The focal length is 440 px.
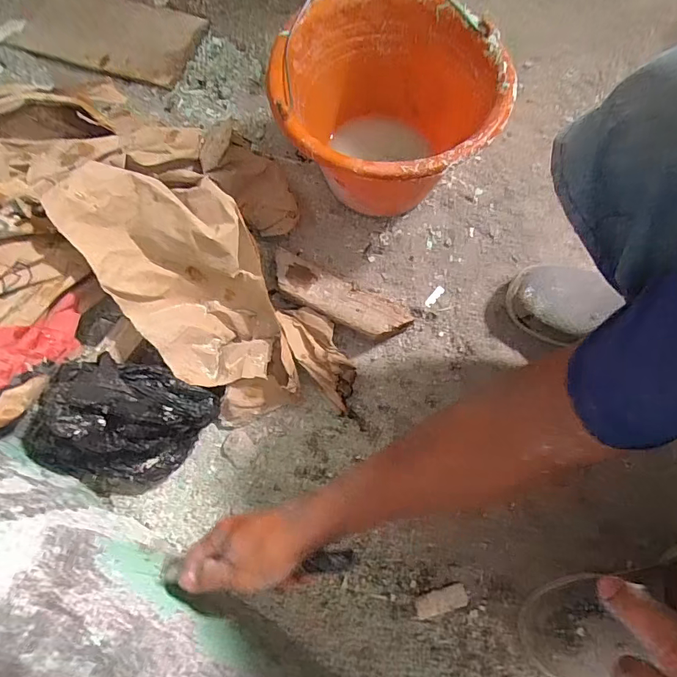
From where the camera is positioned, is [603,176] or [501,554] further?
[501,554]

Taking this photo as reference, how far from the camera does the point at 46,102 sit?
492 mm

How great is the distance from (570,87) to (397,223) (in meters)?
0.342

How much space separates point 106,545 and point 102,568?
0.042m

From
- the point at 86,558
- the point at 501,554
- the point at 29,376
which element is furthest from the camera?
the point at 501,554

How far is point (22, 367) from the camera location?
43.3cm

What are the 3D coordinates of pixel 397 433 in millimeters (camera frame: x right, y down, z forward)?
(73, 117, 532)

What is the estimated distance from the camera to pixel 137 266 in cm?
47.4

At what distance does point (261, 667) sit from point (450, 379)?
355 mm

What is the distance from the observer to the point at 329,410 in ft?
1.766

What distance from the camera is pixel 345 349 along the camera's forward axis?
56.3 cm

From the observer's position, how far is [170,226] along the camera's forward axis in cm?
45.2

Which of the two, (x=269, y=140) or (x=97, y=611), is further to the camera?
(x=269, y=140)

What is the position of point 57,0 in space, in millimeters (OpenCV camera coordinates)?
(-430, -517, 676)

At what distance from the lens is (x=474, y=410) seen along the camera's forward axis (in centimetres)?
32.8

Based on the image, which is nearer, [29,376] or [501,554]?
[29,376]

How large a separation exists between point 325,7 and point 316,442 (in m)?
0.499

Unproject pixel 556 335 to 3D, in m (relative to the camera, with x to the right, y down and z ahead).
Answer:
(0.271, -0.004, 0.535)

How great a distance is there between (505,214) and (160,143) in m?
0.449

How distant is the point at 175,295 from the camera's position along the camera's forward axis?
1.633 feet

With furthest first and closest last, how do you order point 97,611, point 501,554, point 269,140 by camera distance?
point 269,140 → point 501,554 → point 97,611

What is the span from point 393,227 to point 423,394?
0.228m

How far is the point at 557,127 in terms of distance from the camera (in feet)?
2.078
